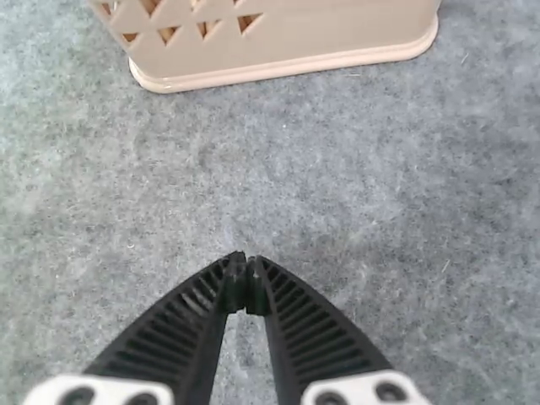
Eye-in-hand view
the spot at pixel (51, 189) camera depth - 17.5 cm
estimated depth of the spot at pixel (383, 110) - 17.2 cm
viewer distance to the spot at pixel (354, 39) - 16.6 cm
the spot at pixel (240, 44) compared to the spot at pixel (28, 110), nearer - the spot at pixel (240, 44)
closer to camera (the spot at pixel (378, 275) vs the spot at pixel (91, 55)) - the spot at pixel (378, 275)
